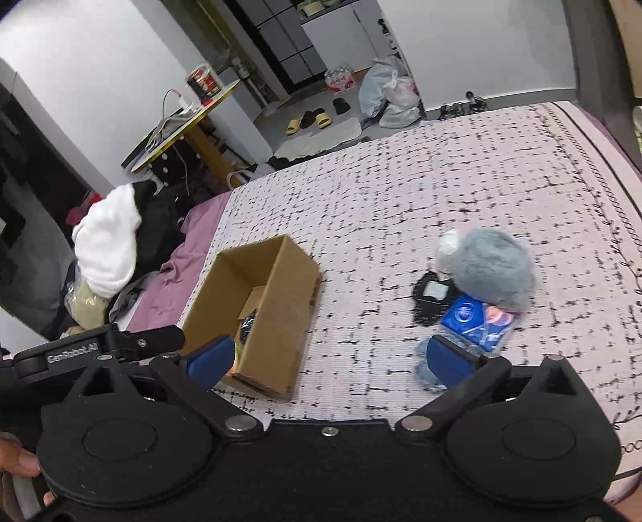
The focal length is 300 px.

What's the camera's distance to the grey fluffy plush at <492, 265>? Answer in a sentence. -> Along the camera's viewing axis, the grey fluffy plush at <492, 265> is 25.7 centimeters out.
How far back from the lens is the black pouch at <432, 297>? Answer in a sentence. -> The distance between the camera and the black pouch at <432, 297> comes out to 32.4 centimeters.
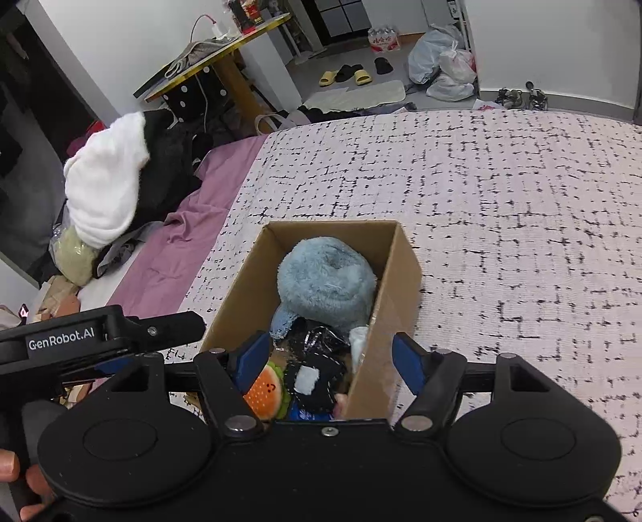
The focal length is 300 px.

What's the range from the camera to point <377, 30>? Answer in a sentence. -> The camera sees point <377, 30> at a depth of 181.1 centimeters.
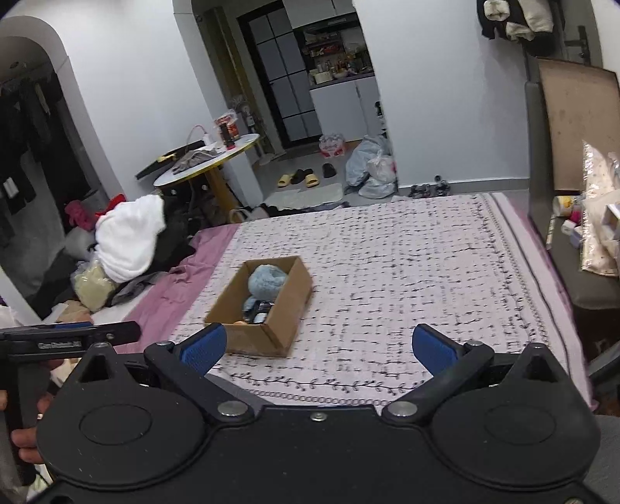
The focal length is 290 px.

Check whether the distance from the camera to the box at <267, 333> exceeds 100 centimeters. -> No
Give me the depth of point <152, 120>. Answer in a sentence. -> Looking through the camera, point <152, 120> is about 162.5 centimeters away.
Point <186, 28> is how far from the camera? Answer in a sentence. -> The photo places point <186, 28> at a depth of 139.4 centimeters.
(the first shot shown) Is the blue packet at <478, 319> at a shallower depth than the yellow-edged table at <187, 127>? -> Yes
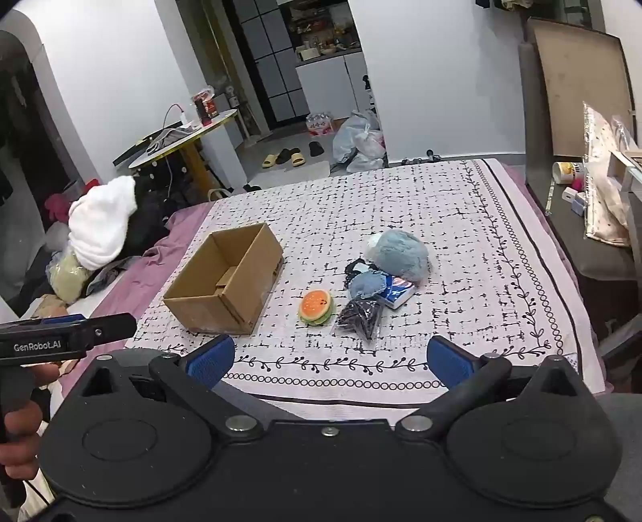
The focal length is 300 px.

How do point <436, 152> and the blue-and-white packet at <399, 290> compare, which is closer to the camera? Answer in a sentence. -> Checking point <436, 152> against the blue-and-white packet at <399, 290>, the one with less depth is the blue-and-white packet at <399, 290>.
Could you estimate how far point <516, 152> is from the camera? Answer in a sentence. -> The camera sees point <516, 152> at a depth of 145.5 centimeters.
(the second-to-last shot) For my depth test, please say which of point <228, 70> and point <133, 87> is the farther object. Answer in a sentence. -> Checking point <228, 70> against point <133, 87>, the farther from the camera turns out to be point <228, 70>.
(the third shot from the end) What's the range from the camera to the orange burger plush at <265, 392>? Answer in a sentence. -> The camera sees the orange burger plush at <265, 392> at a depth of 26.2 centimeters.
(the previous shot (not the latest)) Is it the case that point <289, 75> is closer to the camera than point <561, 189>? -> No
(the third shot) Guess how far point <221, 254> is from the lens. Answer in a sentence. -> The camera is separated from point <221, 254> by 93.8 centimeters.
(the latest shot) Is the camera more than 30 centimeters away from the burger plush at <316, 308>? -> Yes
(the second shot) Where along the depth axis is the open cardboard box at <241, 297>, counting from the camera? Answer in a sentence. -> From where the picture was taken, the open cardboard box at <241, 297> is about 28.8 centimeters away.
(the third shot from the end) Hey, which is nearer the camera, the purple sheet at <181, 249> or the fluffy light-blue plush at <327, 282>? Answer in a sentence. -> In the comparison between the purple sheet at <181, 249> and the fluffy light-blue plush at <327, 282>, the closer to the camera is the fluffy light-blue plush.
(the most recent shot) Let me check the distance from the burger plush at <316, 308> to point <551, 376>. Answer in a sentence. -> The burger plush at <316, 308> and point <551, 376> are 39.0 centimeters apart.
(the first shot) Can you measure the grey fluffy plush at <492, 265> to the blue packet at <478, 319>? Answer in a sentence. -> A straight line from the grey fluffy plush at <492, 265> to the blue packet at <478, 319> would be 6.0 centimeters long.
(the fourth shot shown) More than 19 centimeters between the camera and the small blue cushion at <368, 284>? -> Yes
